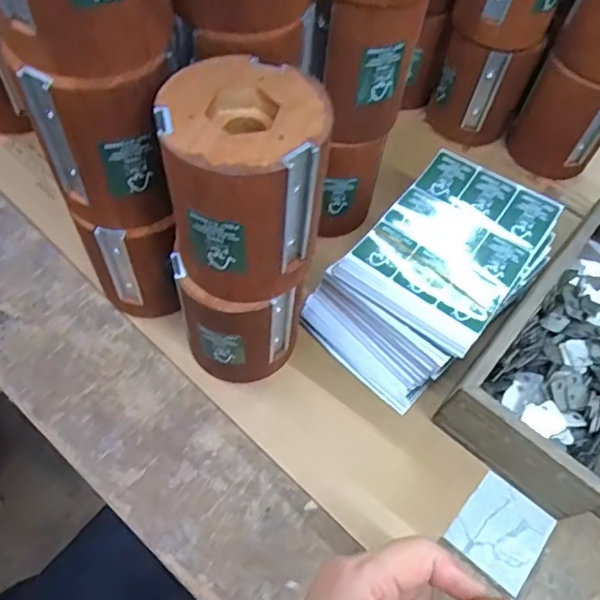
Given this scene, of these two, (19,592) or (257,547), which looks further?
(19,592)

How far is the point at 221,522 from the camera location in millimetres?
349

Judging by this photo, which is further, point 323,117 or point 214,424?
point 214,424

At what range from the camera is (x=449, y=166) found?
42.8 centimetres

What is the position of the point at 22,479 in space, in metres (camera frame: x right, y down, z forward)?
(-0.494, 0.320, 0.970)

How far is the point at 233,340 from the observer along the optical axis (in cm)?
33.1

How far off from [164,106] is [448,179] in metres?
0.25

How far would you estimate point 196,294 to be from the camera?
30.8 cm

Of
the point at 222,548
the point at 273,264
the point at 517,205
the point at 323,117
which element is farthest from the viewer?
the point at 517,205

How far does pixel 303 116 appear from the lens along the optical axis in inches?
9.68

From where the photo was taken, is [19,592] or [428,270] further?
[19,592]

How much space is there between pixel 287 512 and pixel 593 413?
210 millimetres

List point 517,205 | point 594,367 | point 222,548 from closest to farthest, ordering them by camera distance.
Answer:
point 222,548 < point 594,367 < point 517,205

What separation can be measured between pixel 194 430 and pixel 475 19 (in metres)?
0.40

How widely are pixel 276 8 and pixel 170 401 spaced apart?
260mm

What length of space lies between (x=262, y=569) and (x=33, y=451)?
785 mm

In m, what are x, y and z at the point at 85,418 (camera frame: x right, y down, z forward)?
(-0.147, 0.081, 0.374)

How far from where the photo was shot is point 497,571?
33.5 centimetres

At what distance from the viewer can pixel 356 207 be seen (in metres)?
0.45

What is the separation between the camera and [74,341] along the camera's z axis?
0.41 metres

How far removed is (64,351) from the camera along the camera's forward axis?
1.327 feet

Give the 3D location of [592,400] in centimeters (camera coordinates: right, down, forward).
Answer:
(19.3, 6.6, 36.0)

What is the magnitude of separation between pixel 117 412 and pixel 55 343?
2.96 inches
